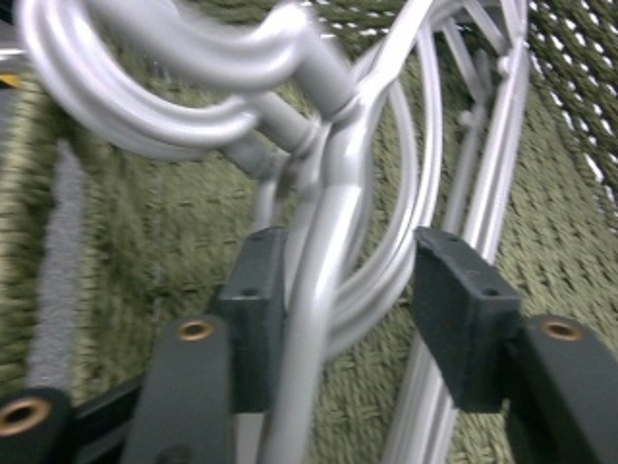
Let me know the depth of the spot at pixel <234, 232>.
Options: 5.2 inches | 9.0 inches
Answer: 9.0 inches
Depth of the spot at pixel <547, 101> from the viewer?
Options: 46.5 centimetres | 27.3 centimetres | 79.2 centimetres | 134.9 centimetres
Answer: 27.3 centimetres
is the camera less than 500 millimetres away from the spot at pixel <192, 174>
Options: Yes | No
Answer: Yes
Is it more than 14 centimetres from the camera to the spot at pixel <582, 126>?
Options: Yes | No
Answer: Yes
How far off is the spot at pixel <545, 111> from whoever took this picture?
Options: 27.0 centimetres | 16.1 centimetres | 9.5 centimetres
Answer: 27.0 centimetres
